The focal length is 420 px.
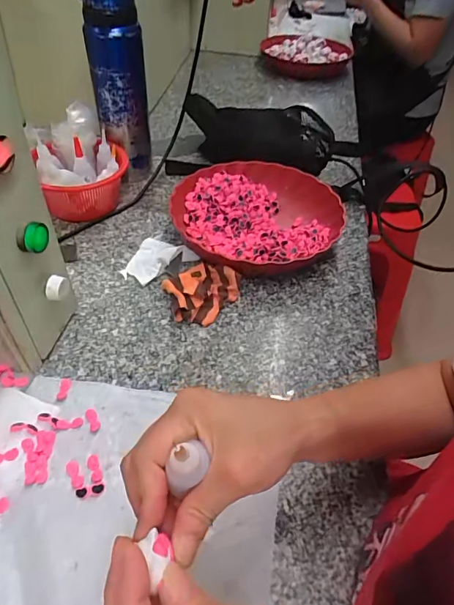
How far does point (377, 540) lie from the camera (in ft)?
1.001

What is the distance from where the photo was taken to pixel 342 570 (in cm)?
33.7

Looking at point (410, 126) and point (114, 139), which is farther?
point (410, 126)

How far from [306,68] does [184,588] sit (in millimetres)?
1228

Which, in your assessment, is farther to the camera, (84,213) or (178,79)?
(178,79)

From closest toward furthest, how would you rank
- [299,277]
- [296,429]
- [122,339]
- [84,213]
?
[296,429] → [122,339] → [299,277] → [84,213]

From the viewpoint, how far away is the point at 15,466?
37.9 cm

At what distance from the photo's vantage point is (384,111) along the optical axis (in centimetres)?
133.9

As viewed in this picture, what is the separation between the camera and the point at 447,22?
1.161 m

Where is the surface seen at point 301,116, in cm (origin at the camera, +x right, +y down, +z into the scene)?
(13.3, -33.3, 75.8)

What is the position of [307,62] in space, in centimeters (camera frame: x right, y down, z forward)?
(21.7, -64.8, 114.7)

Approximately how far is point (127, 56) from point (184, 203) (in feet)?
0.711

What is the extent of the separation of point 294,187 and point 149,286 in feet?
0.975

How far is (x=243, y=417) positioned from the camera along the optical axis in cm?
24.6

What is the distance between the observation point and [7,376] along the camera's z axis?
0.426 m

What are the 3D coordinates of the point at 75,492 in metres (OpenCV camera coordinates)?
(-0.131, 0.164, 0.367)

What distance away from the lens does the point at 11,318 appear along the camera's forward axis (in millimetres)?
386

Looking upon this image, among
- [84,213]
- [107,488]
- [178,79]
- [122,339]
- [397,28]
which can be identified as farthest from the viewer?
[397,28]

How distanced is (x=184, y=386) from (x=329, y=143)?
50.9cm

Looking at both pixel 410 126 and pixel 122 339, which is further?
pixel 410 126

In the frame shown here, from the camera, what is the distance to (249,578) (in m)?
0.333

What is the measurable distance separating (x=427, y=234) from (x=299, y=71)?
57.9cm

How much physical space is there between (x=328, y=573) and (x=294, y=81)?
1.100m
